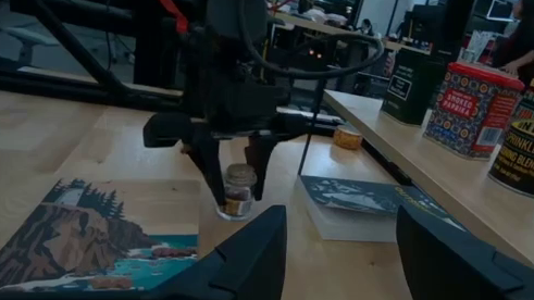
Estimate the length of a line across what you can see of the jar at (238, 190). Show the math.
Actual size ≈ 6.6 cm
Opposite edges: (232, 219), (244, 164)
Size in the image = √((244 - 232)² + (219 - 164)²) = 56 px
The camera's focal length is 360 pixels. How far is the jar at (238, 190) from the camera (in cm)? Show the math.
Depth = focal length × actual size / size in the image = 360 × 6.6 / 56 = 42.4 cm
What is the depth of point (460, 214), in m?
0.24
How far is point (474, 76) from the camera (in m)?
0.33
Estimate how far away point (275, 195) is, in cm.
49.5
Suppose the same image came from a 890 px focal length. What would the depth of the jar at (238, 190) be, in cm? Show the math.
Depth = focal length × actual size / size in the image = 890 × 6.6 / 56 = 104.9 cm
